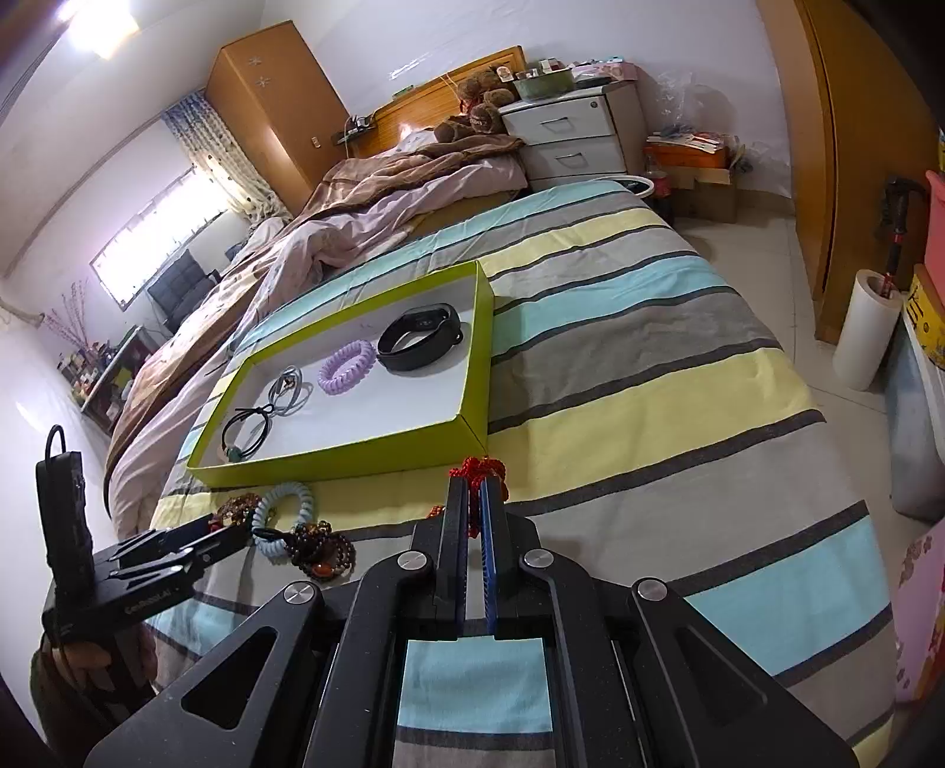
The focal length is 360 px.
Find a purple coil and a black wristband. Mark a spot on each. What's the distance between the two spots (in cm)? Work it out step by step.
Purple coil: at (359, 353), depth ~ 29.7 cm
Black wristband: at (437, 318), depth ~ 26.1 cm
Offset in the image plane ~ 7.3 cm
Depth offset = 29.7 - 26.1 = 3.6 cm
Distance = sqrt(offset in the image plane**2 + depth offset**2) = sqrt(7.3**2 + 3.6**2) = 8.1 cm
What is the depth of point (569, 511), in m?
0.145
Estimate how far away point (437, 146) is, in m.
1.168
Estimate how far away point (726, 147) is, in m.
0.844
